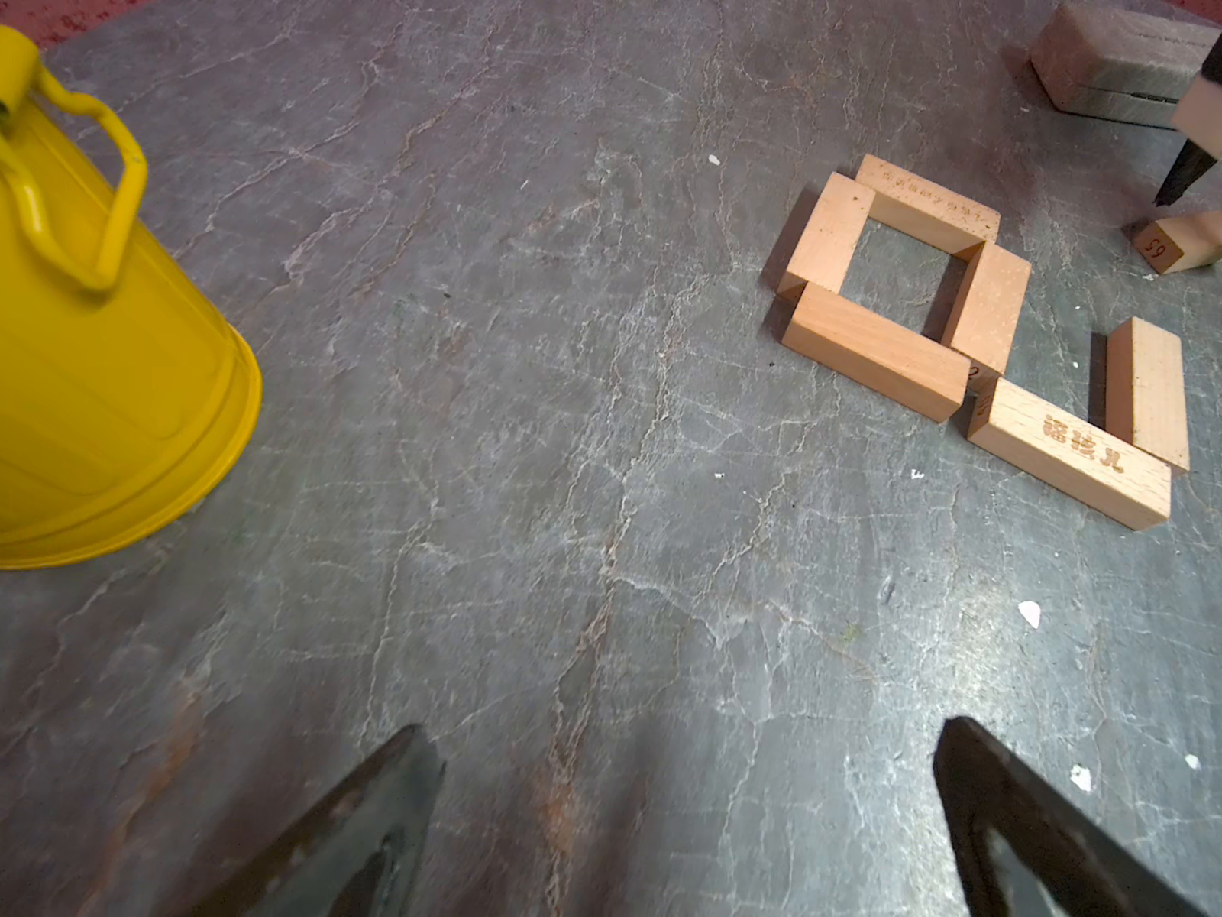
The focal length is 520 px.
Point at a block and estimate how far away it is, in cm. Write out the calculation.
Pixel: (1098, 469)
Edges: (1057, 488), (1090, 425)
Span in pixels = √((1090 − 1057)² + (488 − 425)²) = 71 px
True span ≈ 2.8 cm
Depth = focal length × true span / span in pixels = 520 × 2.8 / 71 = 20.5 cm
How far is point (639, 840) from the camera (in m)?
0.141
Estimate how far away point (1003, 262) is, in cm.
25.3
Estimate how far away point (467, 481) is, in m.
0.177
